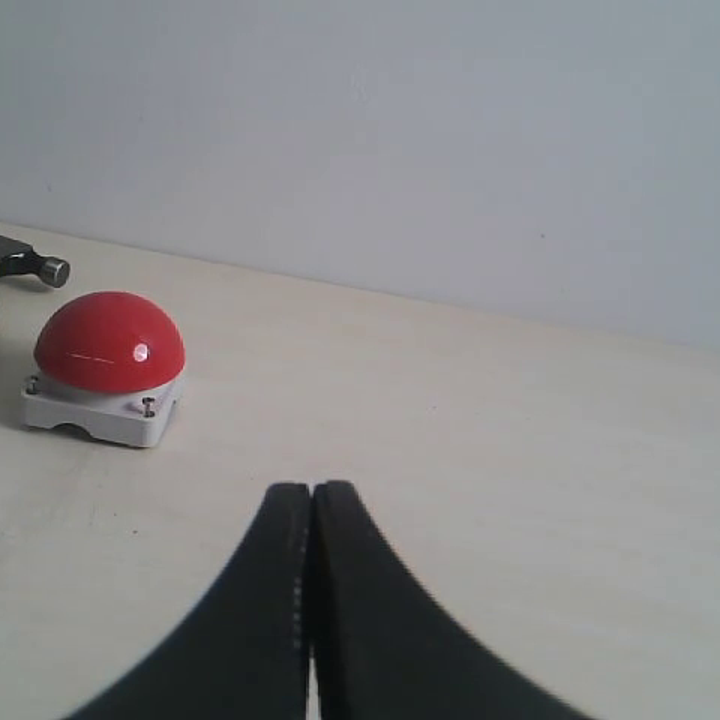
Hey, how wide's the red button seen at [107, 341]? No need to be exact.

approx. 8 centimeters

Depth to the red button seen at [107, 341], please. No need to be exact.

approx. 43 centimeters

